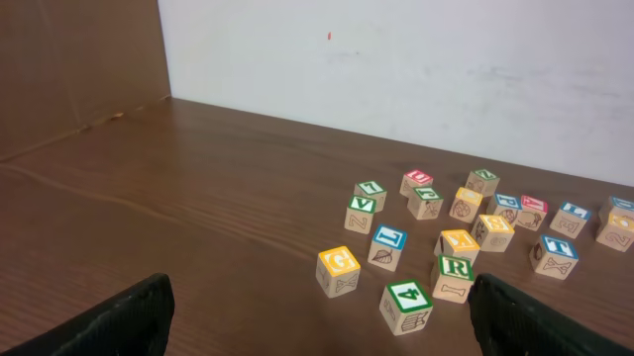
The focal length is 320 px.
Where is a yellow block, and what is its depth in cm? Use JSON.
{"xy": [338, 258], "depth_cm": 29.6}
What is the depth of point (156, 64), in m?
0.66
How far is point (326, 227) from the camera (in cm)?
37.9
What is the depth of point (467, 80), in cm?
53.2
